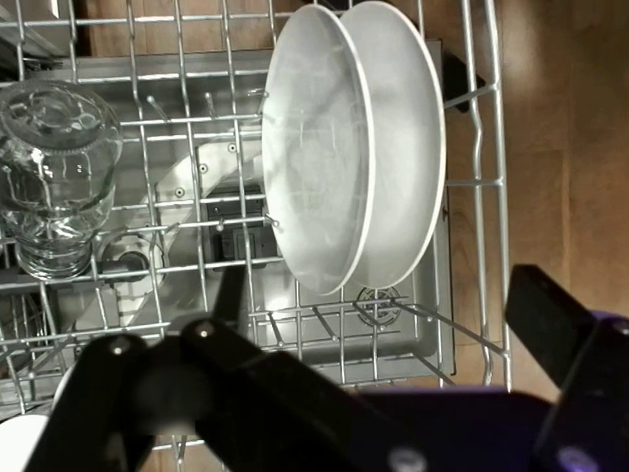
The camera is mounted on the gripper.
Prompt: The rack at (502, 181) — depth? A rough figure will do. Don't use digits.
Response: Thirty-one centimetres.

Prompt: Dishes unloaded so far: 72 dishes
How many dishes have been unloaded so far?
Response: So far, 72 dishes have been unloaded.

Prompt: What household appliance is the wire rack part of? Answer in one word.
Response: Dishwasher

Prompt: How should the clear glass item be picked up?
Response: Grip it gently but firmly around its sides and lift it straight up so it doesn't knock against the wires.

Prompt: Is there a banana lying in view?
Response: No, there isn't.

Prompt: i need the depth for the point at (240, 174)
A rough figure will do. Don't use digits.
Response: Forty-four centimetres.

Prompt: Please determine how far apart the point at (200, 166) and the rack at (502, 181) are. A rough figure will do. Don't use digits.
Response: Twenty-seven centimetres.

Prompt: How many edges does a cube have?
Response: Twelve edges

